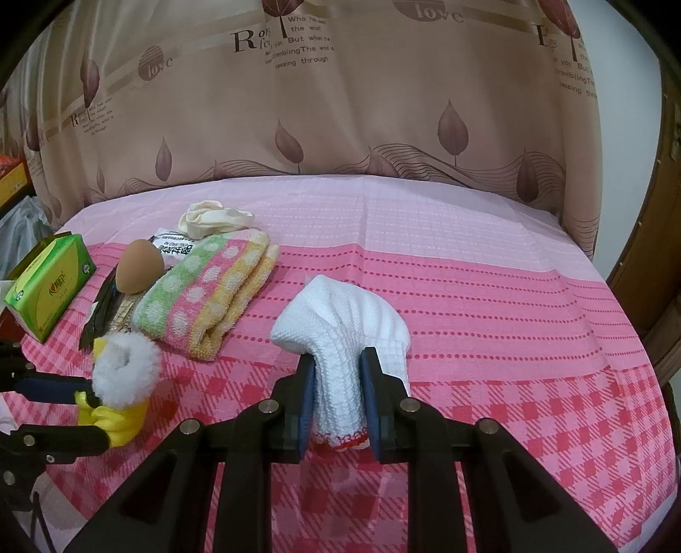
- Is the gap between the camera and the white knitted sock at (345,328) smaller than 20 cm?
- Yes
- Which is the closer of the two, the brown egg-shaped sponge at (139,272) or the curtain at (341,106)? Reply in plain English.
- In the comparison between the brown egg-shaped sponge at (139,272) and the curtain at (341,106), the closer to the camera is the brown egg-shaped sponge.
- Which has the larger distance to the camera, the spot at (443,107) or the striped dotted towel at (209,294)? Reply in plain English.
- Depth comparison of the spot at (443,107) and the striped dotted towel at (209,294): the farther is the spot at (443,107).
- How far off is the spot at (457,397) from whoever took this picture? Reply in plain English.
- The distance between the lens and the spot at (457,397) is 13.7 cm.
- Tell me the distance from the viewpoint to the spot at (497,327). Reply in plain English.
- The photo places the spot at (497,327) at a depth of 17.5 cm.
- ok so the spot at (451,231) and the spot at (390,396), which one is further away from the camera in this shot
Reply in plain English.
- For the spot at (451,231) versus the spot at (390,396), the deeper object is the spot at (451,231).
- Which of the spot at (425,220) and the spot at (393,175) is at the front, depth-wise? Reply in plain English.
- The spot at (425,220) and the spot at (393,175) differ in depth, and the closer of them is the spot at (425,220).
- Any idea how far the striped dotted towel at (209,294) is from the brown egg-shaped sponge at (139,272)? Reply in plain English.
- The vector from the striped dotted towel at (209,294) to the brown egg-shaped sponge at (139,272) has a length of 7.3 cm.
